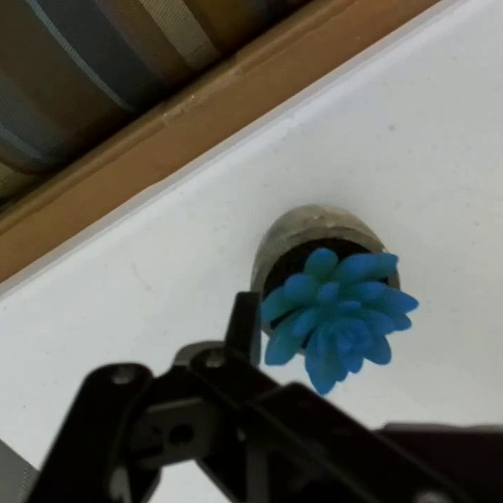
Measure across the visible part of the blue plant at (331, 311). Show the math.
True span ~ 4.4 cm
Endpoints: (306, 260), (360, 368)
Span in pixels = sqrt((360 - 306)**2 + (368 - 260)**2) = 121 px
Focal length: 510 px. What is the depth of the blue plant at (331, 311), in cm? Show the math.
Distance from the camera = focal length * true span / span in pixels = 510 * 4.4 / 121 = 18.5 cm
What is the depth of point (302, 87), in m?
0.241
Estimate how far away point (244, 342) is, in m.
0.124
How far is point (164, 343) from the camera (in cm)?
26.6
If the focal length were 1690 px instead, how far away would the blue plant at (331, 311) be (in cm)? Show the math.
Distance from the camera = focal length * true span / span in pixels = 1690 * 4.4 / 121 = 61.5 cm
